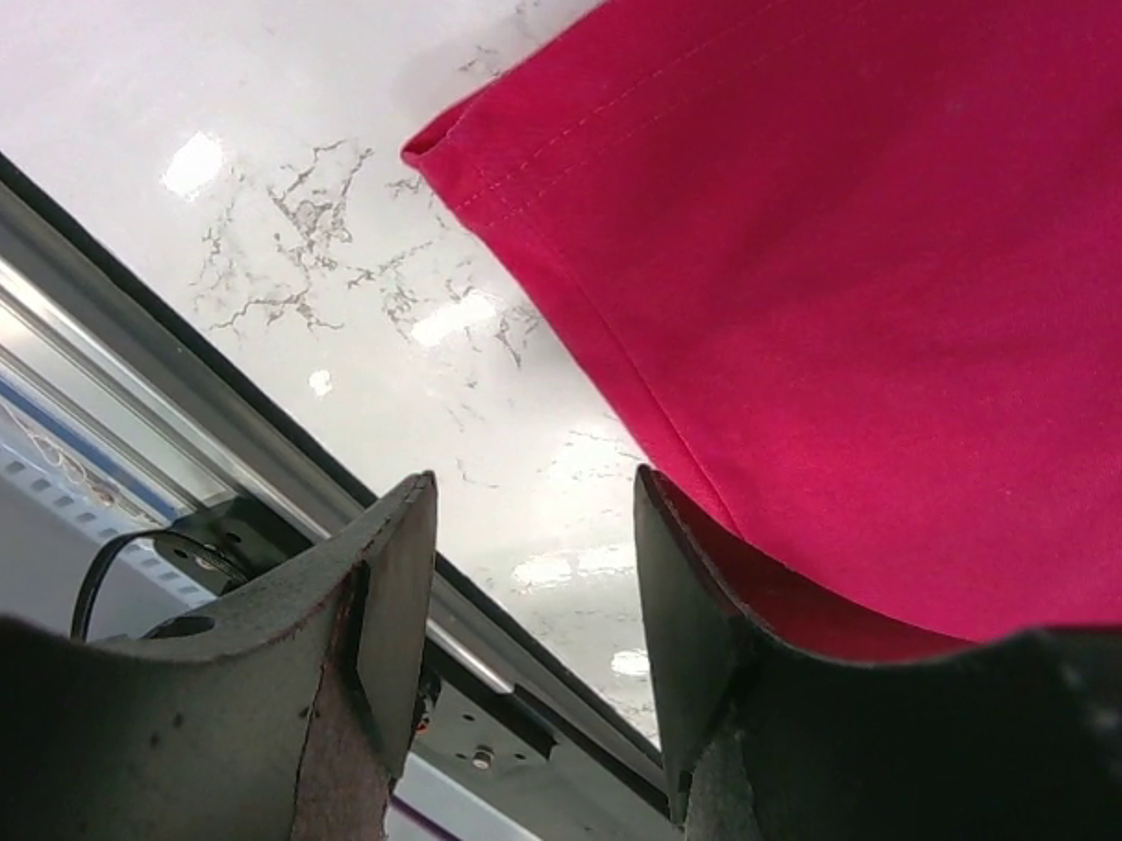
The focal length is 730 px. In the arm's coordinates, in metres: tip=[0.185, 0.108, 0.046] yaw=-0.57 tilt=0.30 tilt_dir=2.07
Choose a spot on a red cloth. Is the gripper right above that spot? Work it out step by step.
Red cloth: pixel (802, 191)
Spot straight below the gripper: (575, 368)
Error right in the picture: about 0.041 m
Error up in the picture: about 0.055 m
Picture right, in the arm's axes = (cos(yaw), sin(yaw)) = (cos(-0.57), sin(-0.57)) = (0.842, -0.540)
Picture up, in the arm's axes = (-sin(yaw), cos(yaw)) = (0.540, 0.842)
Move = error right * picture right + error up * picture up = 0.041 * (0.842, -0.540) + 0.055 * (0.540, 0.842) = (0.064, 0.024) m
New position = tip + move = (0.185, 0.108) + (0.064, 0.024) = (0.249, 0.132) m
Length of the move = sqrt(0.064^2 + 0.024^2) = 0.068 m
Lined up (within 0.02 m)? 0.068 >= 0.02, so no
